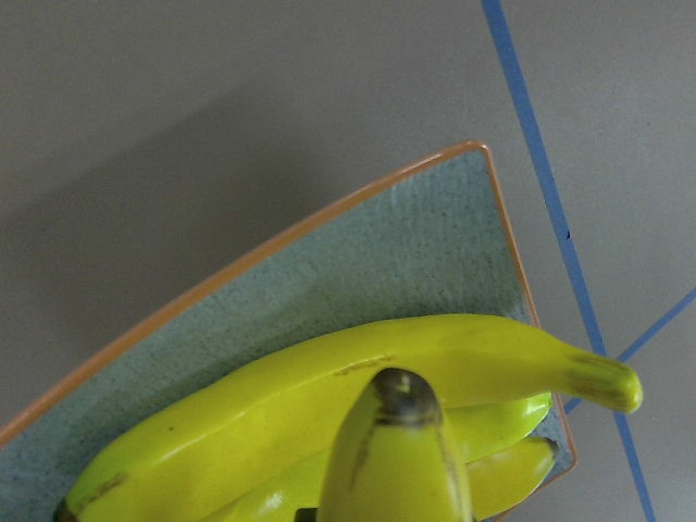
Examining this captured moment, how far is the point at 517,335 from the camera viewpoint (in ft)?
0.661

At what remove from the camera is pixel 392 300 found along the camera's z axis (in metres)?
0.213

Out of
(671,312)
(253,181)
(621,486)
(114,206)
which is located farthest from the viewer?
(621,486)

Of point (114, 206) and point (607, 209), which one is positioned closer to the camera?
point (114, 206)

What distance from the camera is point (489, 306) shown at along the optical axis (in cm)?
22.7

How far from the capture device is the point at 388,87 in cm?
23.3

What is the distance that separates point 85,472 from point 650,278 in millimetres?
373

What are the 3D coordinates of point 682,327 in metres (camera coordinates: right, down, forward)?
(0.272, 0.053, 0.409)

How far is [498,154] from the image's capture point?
0.893ft

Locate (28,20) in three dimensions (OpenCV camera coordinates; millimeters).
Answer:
(-108, -83, 170)

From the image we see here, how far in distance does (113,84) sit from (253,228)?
79 mm

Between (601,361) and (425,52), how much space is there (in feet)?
0.506

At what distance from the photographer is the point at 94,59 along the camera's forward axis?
182 mm

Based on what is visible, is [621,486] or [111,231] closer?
[111,231]

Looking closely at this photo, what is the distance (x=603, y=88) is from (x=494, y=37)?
3.36 inches

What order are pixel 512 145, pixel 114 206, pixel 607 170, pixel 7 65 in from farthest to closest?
pixel 607 170 > pixel 512 145 > pixel 114 206 > pixel 7 65

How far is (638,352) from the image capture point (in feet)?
1.291

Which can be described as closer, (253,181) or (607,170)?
(253,181)

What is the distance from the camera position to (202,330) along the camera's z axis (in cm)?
17.8

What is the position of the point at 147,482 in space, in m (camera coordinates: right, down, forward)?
(-0.065, 0.071, 0.164)

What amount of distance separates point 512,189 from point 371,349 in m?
0.140

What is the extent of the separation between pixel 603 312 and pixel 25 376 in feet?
1.140

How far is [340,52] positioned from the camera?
218 mm
